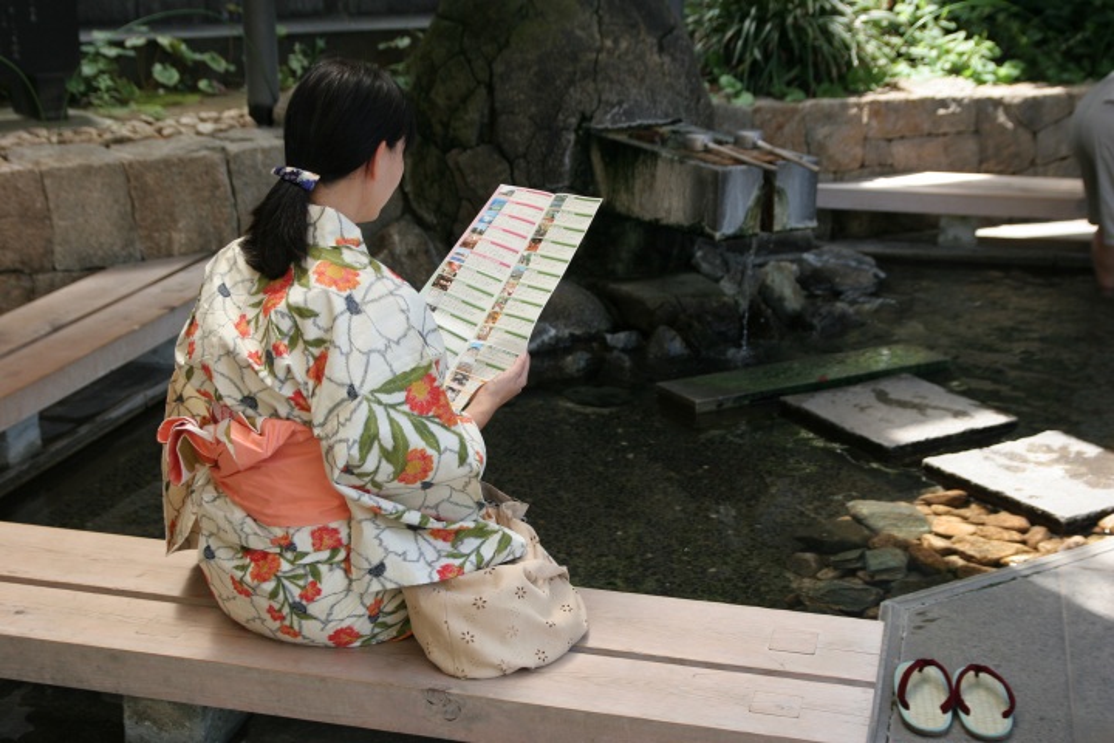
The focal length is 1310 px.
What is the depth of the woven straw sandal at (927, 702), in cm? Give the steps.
Edges: (923, 658), (923, 735)
Actual size ≈ 17.9 cm
Size in the image = 735 - 658 = 77 px
Distance from the camera = focal length * actual size / size in the image = 1310 * 17.9 / 77 = 304.5 cm
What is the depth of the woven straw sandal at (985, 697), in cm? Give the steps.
Edges: (984, 665), (985, 741)
Actual size ≈ 17.6 cm
Size in the image = sqrt((985 - 984)^2 + (741 - 665)^2) = 76 px
Distance from the camera = focal length * actual size / size in the image = 1310 * 17.6 / 76 = 303.4 cm
